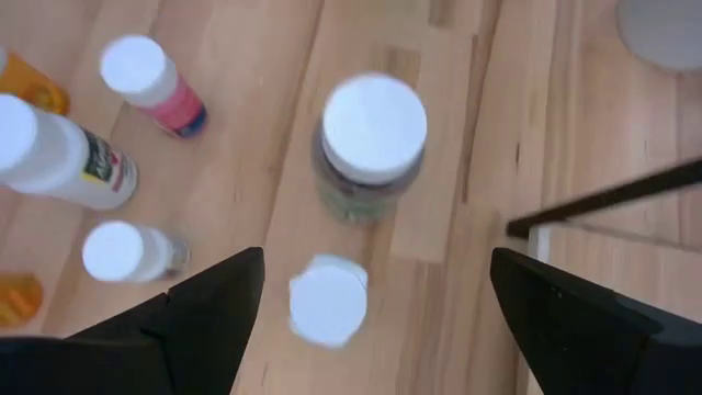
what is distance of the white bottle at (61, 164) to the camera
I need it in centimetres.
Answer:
20.1 centimetres or so.
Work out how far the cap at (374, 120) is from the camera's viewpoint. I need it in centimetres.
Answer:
Approximately 16.6 centimetres.
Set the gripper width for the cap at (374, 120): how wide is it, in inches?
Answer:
Approximately 1.9 inches.
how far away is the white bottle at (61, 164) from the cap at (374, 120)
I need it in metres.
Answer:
It comes to 0.181 metres.
